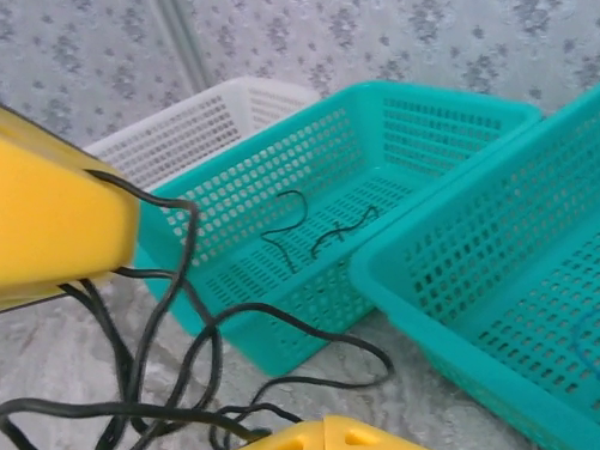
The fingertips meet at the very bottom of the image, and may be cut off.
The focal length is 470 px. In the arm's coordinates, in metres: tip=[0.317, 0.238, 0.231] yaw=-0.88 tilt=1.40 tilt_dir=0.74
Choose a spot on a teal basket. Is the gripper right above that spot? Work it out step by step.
Teal basket: pixel (540, 279)
Going straight down, the gripper lands: below the picture
Offset right in the picture ≈ 0.138 m
Offset up in the picture ≈ 0.253 m
Picture right, in the arm's axes = (cos(yaw), sin(yaw)) = (cos(-0.88), sin(-0.88)) = (0.637, -0.771)
Picture up, in the arm's axes = (-sin(yaw), cos(yaw)) = (0.771, 0.637)
Move = offset right × picture right + offset up × picture up = 0.138 × (0.637, -0.771) + 0.253 × (0.771, 0.637) = (0.283, 0.055) m
New position = tip + move = (0.317, 0.238) + (0.283, 0.055) = (0.600, 0.293) m
Length of the move = √(0.283² + 0.055²) = 0.288 m
Lined up (within 0.02 m)? 0.288 ≥ 0.02, so no
